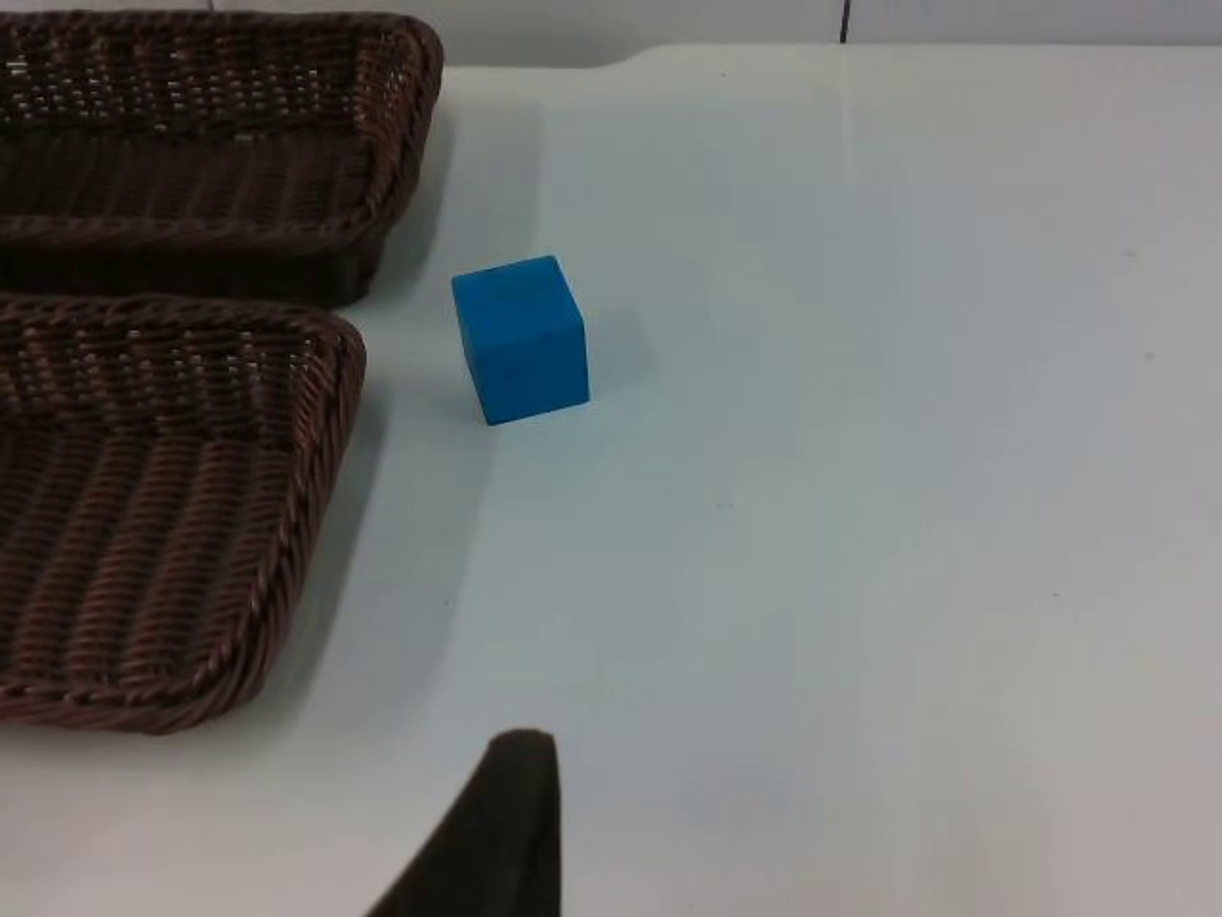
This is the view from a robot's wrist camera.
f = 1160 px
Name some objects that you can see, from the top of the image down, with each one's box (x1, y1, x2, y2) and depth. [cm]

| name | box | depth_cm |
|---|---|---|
| brown wicker basket | [0, 11, 443, 306] | 63.6 |
| blue cube | [453, 256, 590, 424] | 49.1 |
| brown wicker basket | [0, 298, 365, 734] | 49.9 |

